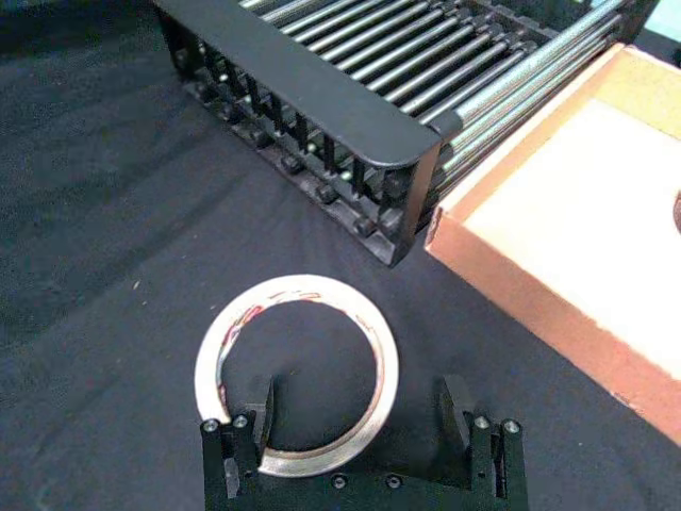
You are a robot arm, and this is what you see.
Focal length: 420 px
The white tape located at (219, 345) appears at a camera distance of 20 cm.
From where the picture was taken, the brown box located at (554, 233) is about 24 cm away.
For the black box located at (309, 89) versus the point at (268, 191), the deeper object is the point at (268, 191).
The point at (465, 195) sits 21 cm from the camera.
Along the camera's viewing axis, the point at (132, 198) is 26 cm out.
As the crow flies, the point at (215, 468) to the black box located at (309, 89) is 15 cm.
